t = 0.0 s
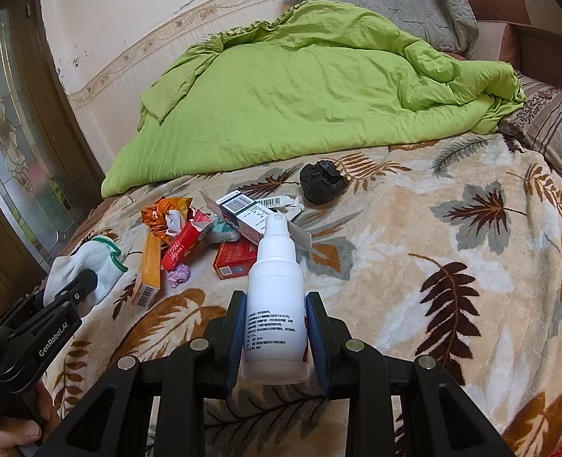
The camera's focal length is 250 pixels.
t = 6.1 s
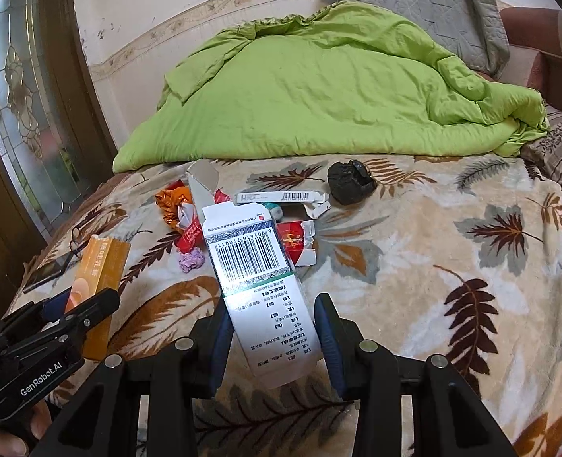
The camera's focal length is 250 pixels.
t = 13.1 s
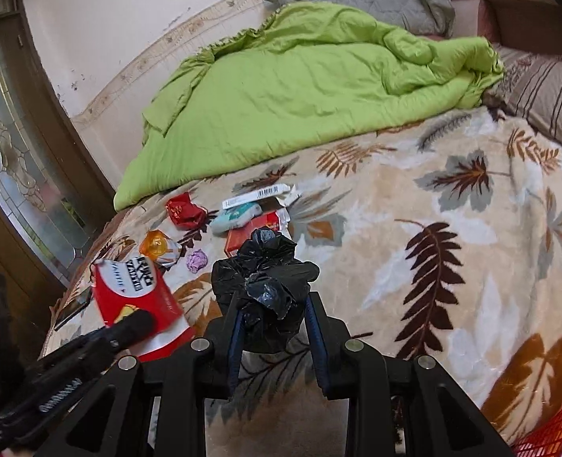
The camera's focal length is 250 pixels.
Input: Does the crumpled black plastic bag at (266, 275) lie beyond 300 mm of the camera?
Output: No.
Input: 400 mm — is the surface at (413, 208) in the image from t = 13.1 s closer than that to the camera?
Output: Yes.
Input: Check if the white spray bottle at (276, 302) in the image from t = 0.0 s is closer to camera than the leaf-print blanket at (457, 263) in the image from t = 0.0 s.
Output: Yes.
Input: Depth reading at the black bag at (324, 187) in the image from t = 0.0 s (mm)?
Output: The camera is separated from the black bag at (324, 187) in the image from t = 0.0 s by 307 mm.
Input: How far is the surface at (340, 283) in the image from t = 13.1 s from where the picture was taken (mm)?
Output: The camera depth at the surface at (340, 283) in the image from t = 13.1 s is 219 mm.
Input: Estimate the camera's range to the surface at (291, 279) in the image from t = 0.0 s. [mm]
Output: The estimated depth of the surface at (291, 279) in the image from t = 0.0 s from the camera is 114 mm.
